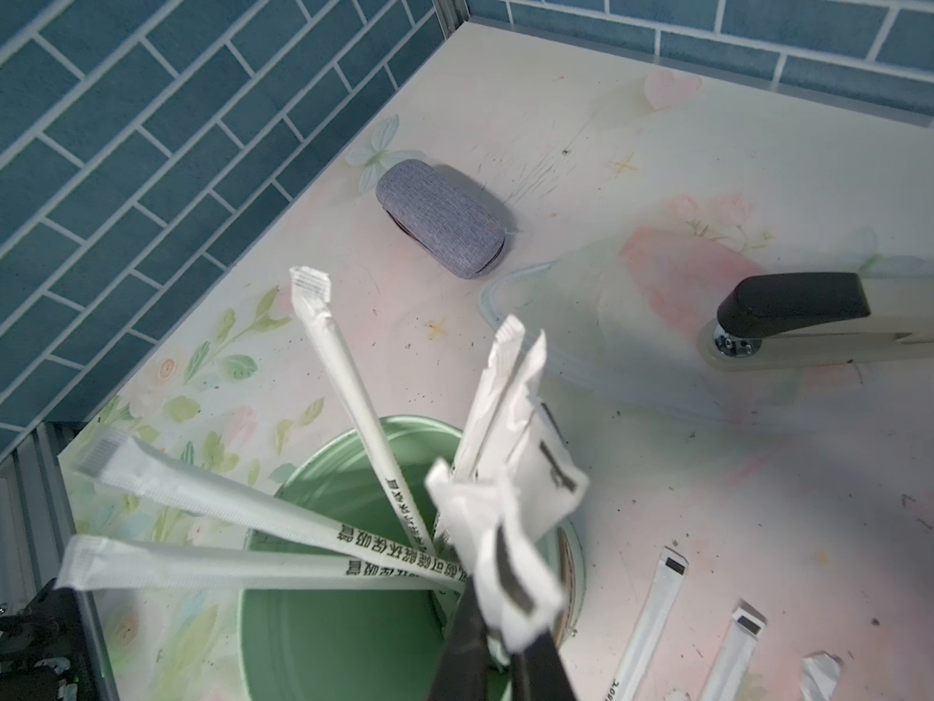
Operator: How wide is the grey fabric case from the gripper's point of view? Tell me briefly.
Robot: Close to 58 mm.
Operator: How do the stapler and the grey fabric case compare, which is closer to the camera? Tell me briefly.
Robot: Should be the stapler.
